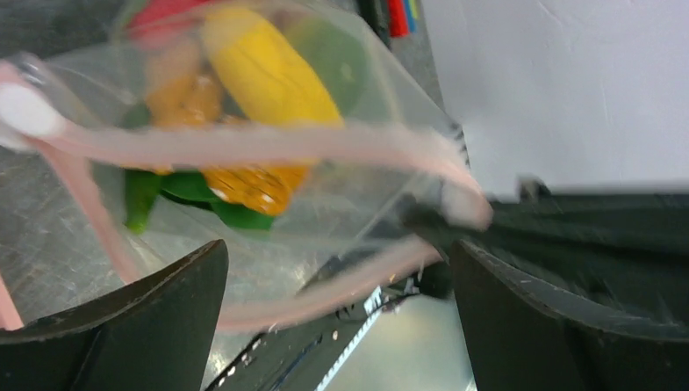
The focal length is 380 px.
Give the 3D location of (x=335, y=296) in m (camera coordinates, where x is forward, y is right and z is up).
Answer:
(0.213, -0.005, -0.057)

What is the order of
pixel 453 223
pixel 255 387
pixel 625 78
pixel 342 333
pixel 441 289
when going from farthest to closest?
pixel 625 78 → pixel 342 333 → pixel 441 289 → pixel 255 387 → pixel 453 223

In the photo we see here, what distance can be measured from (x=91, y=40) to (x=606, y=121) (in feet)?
2.05

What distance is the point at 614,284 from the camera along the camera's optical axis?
14.6cm

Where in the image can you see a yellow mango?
[269,73]

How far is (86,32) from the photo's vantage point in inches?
10.12

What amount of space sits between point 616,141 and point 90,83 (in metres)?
0.64

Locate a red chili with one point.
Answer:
[172, 3]

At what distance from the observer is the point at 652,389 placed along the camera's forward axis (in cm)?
5.4

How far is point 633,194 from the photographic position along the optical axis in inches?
6.13

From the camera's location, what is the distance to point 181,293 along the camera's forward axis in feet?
0.34

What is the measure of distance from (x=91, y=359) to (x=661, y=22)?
0.63 meters

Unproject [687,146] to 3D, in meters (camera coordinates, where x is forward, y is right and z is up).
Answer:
(0.505, 0.460, 0.066)

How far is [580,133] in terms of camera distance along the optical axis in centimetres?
57.8

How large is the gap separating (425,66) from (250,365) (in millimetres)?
482

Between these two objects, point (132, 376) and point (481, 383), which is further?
point (481, 383)

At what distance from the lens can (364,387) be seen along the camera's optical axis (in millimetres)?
520

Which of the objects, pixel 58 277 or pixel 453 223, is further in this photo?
pixel 58 277

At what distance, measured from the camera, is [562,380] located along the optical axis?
7.3cm

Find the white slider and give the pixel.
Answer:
[18, 108]
